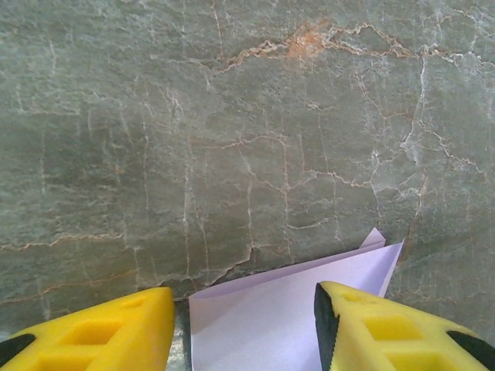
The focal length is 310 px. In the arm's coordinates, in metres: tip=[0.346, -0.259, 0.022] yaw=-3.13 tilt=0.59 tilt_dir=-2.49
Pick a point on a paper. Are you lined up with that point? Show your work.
Paper: at (253, 321)
Spot straight below the gripper: (234, 287)
Offset right in the image ≈ 0.007 m
Offset up in the image ≈ -0.014 m
Image right, in the arm's axes = (cos(yaw), sin(yaw)) = (cos(-3.13), sin(-3.13)) = (-1.000, -0.012)
Image up, in the arm's axes = (-sin(yaw), cos(yaw)) = (0.012, -1.000)
Move = offset right * image right + offset up * image up = 0.007 * (-1.000, -0.012) + (-0.014) * (0.012, -1.000) = (-0.007, 0.014) m
Goal = tip + move = (0.346, -0.259) + (-0.007, 0.014) = (0.339, -0.245) m
Distance to move = sqrt((-0.007)^2 + 0.014^2) = 0.016 m
Lined up (within 0.02 m)? 0.016 < 0.02, so yes
